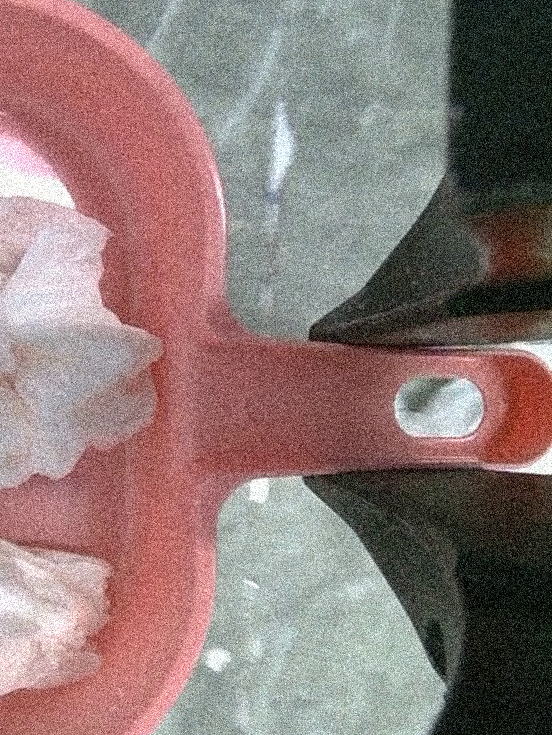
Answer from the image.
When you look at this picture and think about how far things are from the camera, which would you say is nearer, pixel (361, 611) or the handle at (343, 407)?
The handle at (343, 407) is closest.
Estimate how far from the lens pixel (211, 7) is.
It's about 0.166 metres away.
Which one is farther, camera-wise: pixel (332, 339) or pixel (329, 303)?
Farther: pixel (329, 303)
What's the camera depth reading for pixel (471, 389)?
About 0.200 metres.
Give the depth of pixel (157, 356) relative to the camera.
I'd say 0.129 metres.
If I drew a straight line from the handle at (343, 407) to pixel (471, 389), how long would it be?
0.086 metres or so.
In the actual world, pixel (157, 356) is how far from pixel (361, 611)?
0.110 metres
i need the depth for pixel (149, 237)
About 0.134 metres from the camera.
